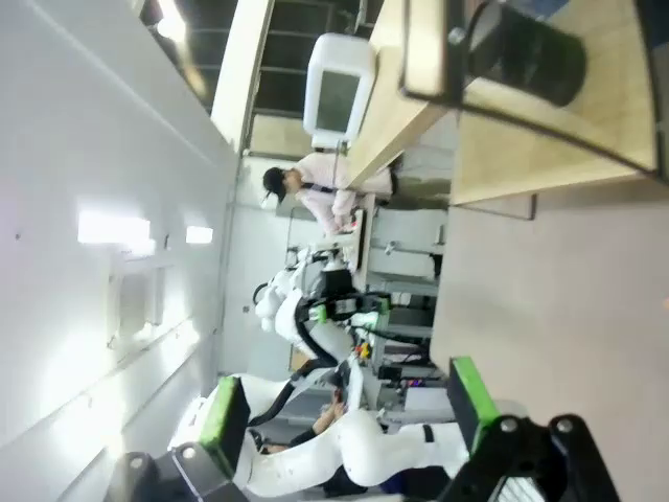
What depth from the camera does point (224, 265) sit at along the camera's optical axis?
5.784 metres

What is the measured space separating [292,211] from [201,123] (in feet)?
7.651

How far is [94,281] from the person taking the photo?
2.217 metres

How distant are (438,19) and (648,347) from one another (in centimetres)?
41.2

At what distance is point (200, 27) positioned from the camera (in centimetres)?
469.8

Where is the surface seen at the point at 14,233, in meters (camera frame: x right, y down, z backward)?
(-1.596, -0.123, -1.379)

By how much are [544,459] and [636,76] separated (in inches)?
11.37

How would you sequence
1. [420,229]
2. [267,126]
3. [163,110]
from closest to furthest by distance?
[163,110] → [420,229] → [267,126]

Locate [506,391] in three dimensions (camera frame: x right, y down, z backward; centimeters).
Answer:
(31.6, 24.6, -61.8)

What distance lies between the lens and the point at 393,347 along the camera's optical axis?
262.6cm

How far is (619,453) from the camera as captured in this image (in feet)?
1.046

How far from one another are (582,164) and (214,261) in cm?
533.0

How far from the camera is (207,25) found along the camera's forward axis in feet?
15.454

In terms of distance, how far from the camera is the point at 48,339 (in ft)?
5.597

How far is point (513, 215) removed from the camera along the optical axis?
66.9 cm

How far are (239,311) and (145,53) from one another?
433.9 centimetres

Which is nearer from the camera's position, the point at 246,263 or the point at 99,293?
the point at 99,293

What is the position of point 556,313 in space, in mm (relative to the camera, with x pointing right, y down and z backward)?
(345, 85, -514)

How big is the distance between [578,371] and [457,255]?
1.729 ft

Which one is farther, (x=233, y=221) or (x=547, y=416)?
(x=233, y=221)

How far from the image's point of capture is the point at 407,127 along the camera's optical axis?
0.757 feet

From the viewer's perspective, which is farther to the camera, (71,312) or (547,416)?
(71,312)

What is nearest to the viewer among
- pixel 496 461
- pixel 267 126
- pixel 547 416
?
pixel 496 461
